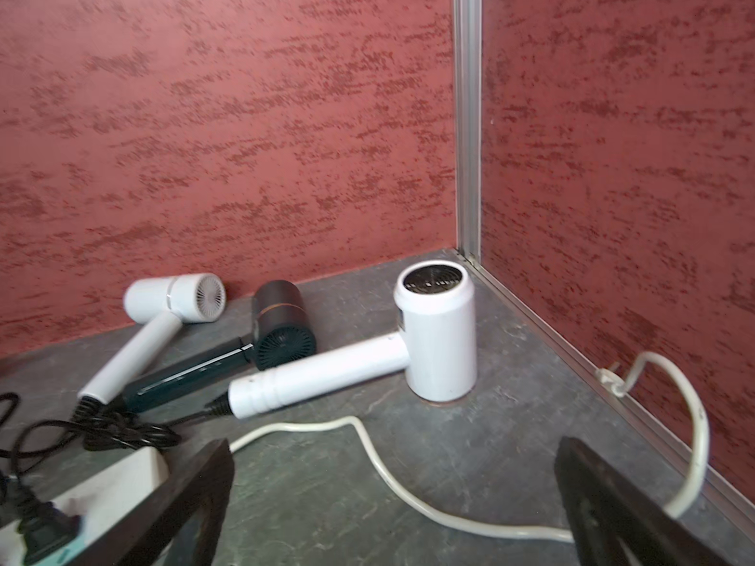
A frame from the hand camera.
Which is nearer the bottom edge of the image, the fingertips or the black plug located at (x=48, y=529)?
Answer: the black plug located at (x=48, y=529)
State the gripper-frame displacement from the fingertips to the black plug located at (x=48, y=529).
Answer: 227 mm left, 145 mm down, 56 mm forward
